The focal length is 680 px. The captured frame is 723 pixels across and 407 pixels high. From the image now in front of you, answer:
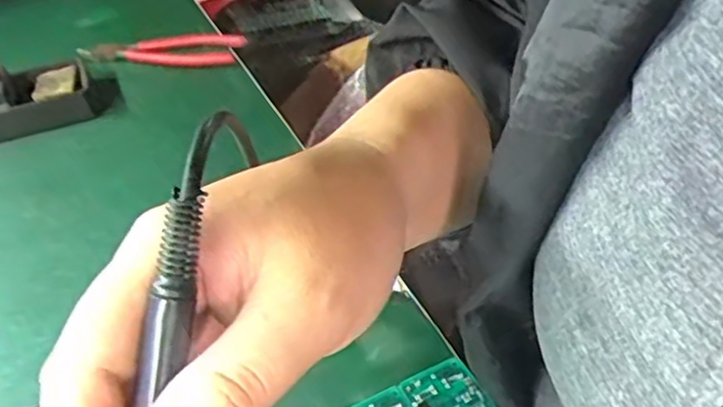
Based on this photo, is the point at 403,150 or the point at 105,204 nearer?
the point at 403,150

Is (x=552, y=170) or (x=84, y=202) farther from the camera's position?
(x=84, y=202)

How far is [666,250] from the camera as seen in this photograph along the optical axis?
182 mm

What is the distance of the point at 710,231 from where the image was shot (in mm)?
177

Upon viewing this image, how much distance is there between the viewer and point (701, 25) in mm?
177

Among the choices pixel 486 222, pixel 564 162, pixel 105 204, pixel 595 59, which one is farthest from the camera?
pixel 105 204

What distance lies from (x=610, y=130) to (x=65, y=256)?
1.123ft

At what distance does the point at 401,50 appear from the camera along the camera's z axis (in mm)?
345

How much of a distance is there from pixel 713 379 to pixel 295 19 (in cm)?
111.1

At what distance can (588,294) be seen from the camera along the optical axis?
218 millimetres

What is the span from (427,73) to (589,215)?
11.7cm

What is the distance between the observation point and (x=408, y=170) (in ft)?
0.808

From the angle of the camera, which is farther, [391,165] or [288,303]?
[391,165]

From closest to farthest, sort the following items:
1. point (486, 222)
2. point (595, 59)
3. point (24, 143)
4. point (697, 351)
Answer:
point (697, 351)
point (595, 59)
point (486, 222)
point (24, 143)

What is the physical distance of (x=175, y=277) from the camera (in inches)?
6.96

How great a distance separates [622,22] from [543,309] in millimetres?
101

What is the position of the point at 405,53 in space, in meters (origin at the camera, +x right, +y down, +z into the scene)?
(0.022, -0.076, 0.347)

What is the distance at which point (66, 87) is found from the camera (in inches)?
21.09

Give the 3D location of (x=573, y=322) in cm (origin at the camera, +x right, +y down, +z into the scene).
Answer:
(6.9, 3.9, 22.4)

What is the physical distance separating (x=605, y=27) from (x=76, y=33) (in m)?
0.740

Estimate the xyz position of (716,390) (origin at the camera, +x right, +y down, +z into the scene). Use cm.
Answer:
(9.0, 4.8, 17.3)

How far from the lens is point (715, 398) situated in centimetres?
17.3

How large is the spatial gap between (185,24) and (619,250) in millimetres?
814
